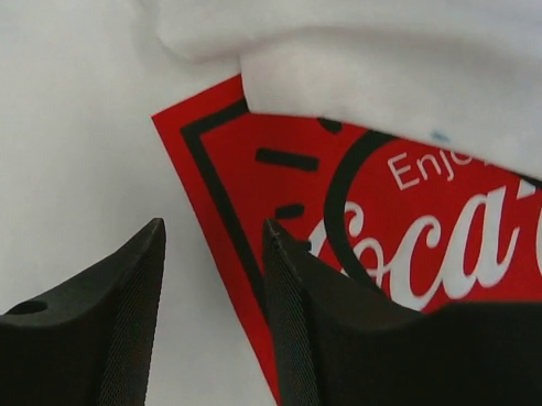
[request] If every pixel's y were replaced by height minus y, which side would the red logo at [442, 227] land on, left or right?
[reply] right
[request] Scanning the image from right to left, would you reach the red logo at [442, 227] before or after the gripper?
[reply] before
